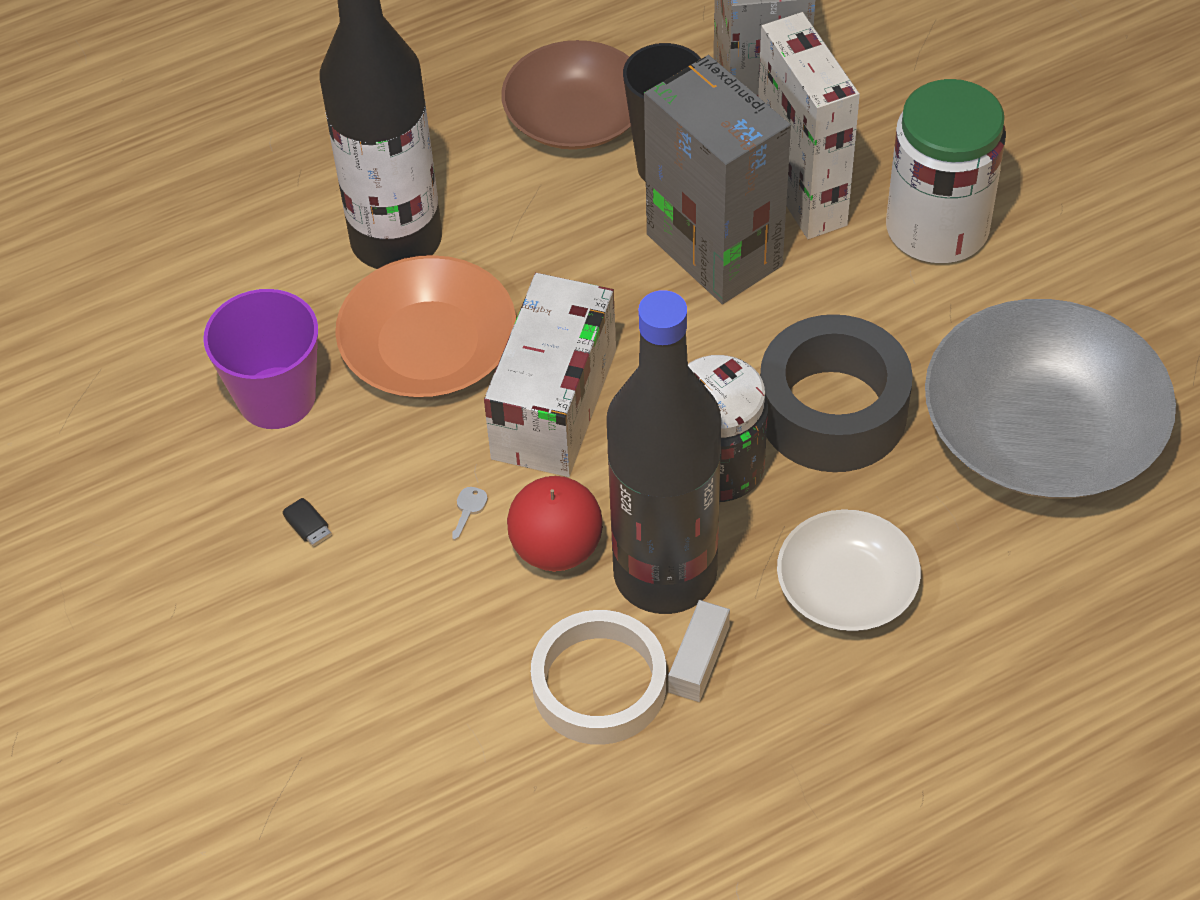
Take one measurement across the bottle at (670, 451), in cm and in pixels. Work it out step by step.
True size ~ 7.4 cm
Edges: (608, 451), (720, 451)
Size in the image = 720 - 608 = 112 px
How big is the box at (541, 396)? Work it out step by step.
True size ~ 14.6 cm
Edges: (517, 464), (583, 283)
Size in the image = sqrt((583 - 517)**2 + (464 - 283)**2) = 193 px
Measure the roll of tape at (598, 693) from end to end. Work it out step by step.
True size ~ 9.8 cm
Edges: (598, 610), (598, 744)
Size in the image = 744 - 610 = 134 px
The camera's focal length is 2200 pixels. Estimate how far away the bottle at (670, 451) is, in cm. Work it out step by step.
Distance from the camera = focal length * true size / size in the image = 2200 * 7.4 / 112 = 145.4 cm
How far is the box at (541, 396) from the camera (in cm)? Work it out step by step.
Distance from the camera = focal length * true size / size in the image = 2200 * 14.6 / 193 = 166.4 cm
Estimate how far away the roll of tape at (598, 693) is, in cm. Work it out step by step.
Distance from the camera = focal length * true size / size in the image = 2200 * 9.8 / 134 = 160.9 cm
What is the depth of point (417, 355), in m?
1.723
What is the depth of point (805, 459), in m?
1.648
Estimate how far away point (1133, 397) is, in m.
1.662
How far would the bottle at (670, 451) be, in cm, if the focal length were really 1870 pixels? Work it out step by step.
Distance from the camera = focal length * true size / size in the image = 1870 * 7.4 / 112 = 123.6 cm
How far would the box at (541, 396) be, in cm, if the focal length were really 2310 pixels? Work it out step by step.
Distance from the camera = focal length * true size / size in the image = 2310 * 14.6 / 193 = 174.7 cm
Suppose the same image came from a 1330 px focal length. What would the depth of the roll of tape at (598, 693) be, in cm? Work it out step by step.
Distance from the camera = focal length * true size / size in the image = 1330 * 9.8 / 134 = 97.3 cm
